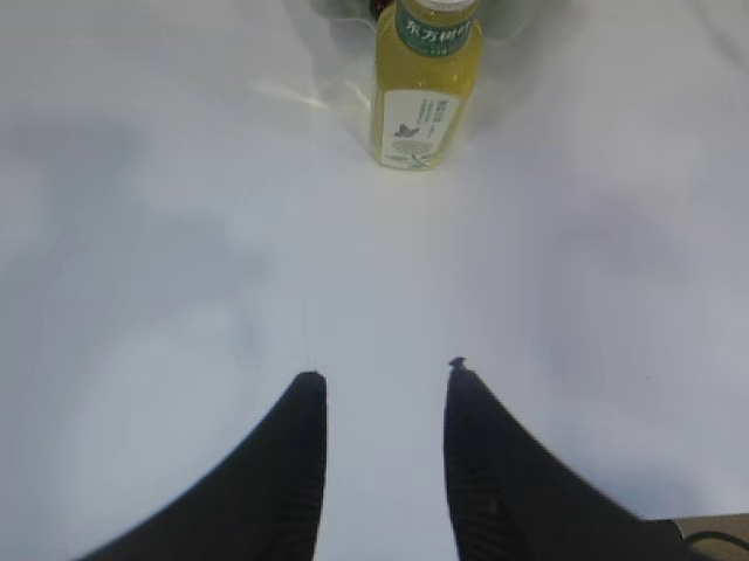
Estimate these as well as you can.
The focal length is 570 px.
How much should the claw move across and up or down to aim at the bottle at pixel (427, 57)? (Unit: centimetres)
2.4 centimetres to the right; 6.4 centimetres up

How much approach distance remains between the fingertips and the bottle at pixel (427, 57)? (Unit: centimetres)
22.8 centimetres

